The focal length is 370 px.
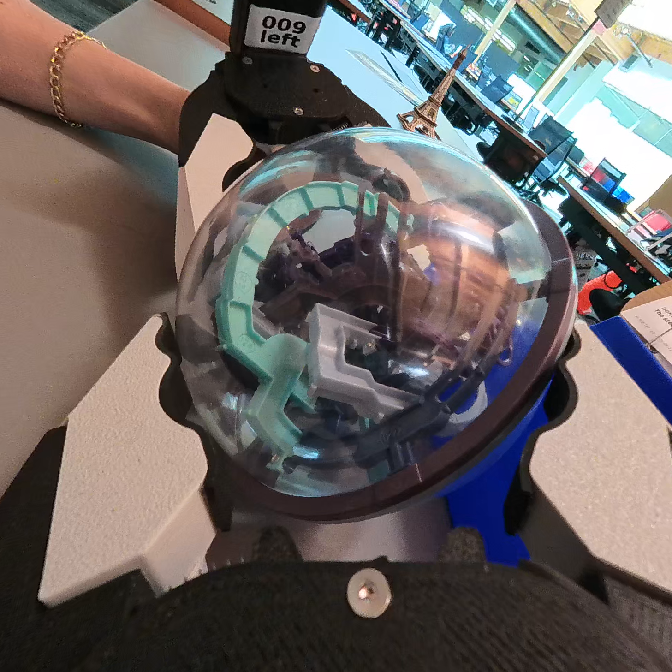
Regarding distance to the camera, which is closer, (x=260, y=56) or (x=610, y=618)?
(x=610, y=618)

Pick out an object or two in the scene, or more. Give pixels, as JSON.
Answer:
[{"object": "gold chain bracelet", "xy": [56, 80]}]

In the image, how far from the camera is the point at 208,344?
4.78 inches

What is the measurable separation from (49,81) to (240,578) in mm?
333

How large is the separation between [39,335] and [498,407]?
0.197 metres

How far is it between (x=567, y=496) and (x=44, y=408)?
0.188 meters

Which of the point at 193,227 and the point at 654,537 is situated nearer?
the point at 654,537

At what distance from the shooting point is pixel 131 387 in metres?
0.094

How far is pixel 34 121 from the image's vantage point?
26.6cm

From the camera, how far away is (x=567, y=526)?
5.8 cm

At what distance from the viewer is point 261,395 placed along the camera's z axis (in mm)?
113

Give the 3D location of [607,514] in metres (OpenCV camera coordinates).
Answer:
(0.046, 0.030, 0.059)

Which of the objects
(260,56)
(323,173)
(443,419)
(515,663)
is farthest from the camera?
(260,56)

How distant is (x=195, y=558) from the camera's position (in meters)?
0.071

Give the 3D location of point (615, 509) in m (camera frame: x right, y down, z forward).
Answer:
(0.048, 0.030, 0.060)

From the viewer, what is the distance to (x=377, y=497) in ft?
0.323

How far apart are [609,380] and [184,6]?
727 millimetres

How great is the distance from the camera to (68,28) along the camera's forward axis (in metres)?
0.268
